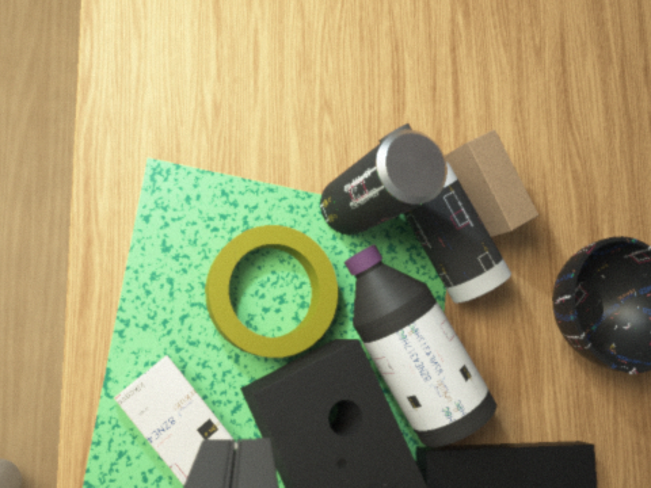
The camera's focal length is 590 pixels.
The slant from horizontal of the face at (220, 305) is 1°.
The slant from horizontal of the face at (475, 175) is 89°.
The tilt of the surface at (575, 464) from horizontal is 0°.
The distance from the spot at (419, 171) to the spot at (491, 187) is 12.9 centimeters.
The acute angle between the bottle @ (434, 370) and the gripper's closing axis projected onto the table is 60°.
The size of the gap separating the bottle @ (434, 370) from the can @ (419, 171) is 1.4 centimeters.
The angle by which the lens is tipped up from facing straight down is 21°.
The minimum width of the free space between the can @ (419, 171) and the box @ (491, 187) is 7.3 centimeters.
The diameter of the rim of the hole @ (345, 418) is 2.7 centimeters.
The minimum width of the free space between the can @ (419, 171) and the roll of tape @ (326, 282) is 2.6 centimeters.
